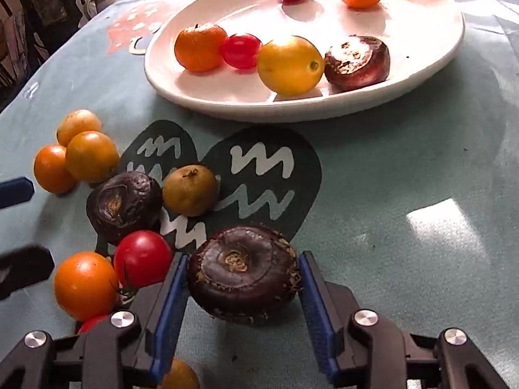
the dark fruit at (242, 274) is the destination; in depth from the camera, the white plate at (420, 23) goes closer
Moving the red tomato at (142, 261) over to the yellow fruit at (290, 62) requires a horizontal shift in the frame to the right.
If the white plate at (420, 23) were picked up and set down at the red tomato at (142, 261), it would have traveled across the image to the left.
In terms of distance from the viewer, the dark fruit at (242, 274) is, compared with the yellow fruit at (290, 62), closer.
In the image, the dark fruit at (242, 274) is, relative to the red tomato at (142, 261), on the right.
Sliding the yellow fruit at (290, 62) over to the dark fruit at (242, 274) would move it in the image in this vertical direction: down.
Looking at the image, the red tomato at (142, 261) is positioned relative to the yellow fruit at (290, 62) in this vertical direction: down.
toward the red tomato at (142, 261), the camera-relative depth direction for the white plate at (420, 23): closer
